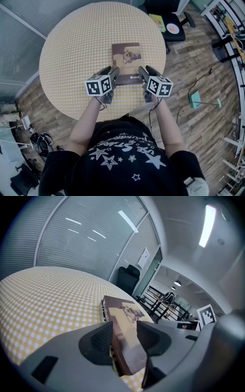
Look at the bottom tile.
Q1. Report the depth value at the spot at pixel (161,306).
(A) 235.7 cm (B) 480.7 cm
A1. A

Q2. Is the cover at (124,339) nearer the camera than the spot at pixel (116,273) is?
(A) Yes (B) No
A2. A

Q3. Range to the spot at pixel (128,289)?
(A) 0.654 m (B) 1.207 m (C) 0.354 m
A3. B

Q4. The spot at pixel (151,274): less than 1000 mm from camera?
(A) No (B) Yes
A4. A

